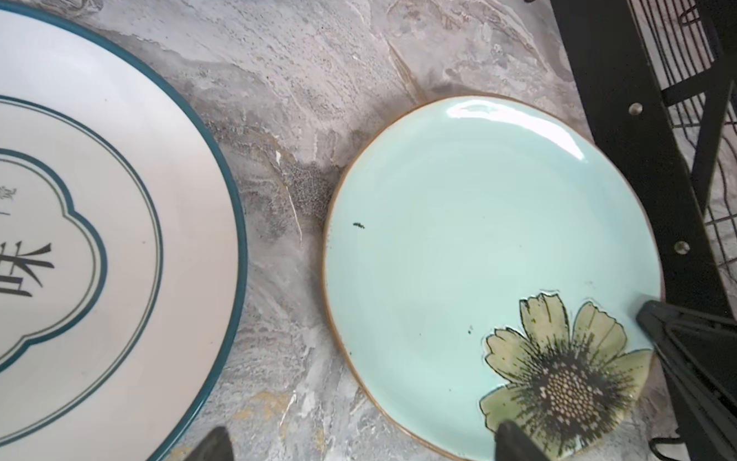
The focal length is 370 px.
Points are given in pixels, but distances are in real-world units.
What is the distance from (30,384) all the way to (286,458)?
11.1cm

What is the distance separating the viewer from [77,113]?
170mm

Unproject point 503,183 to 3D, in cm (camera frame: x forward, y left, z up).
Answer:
(23.8, -8.6, 2.8)

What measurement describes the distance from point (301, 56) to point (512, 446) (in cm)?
22.0

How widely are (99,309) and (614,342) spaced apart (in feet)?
0.89

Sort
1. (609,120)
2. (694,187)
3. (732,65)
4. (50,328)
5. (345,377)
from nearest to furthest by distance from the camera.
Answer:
(50,328), (345,377), (732,65), (694,187), (609,120)

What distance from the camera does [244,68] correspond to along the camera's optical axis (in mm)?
214

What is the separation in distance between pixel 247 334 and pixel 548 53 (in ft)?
1.09

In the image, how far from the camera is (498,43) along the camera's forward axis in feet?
1.02

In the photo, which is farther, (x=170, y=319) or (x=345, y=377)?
(x=345, y=377)

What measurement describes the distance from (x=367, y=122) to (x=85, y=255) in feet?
0.54

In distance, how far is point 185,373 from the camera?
164 mm

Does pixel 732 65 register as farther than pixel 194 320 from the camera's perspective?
Yes

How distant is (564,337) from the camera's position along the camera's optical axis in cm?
22.4

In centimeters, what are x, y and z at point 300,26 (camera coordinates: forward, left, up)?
(23.5, 4.3, 12.0)

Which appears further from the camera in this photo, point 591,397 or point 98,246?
point 591,397

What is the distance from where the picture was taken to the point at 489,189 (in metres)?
0.24

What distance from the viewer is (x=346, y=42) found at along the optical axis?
24.7cm

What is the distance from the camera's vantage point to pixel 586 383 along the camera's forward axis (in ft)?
0.71

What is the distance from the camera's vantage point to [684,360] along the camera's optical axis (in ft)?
0.67

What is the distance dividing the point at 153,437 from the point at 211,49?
0.604ft

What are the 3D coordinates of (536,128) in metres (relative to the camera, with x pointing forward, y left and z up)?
(0.233, -0.105, 0.059)

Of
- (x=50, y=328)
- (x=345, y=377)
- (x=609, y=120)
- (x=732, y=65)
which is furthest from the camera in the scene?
(x=609, y=120)
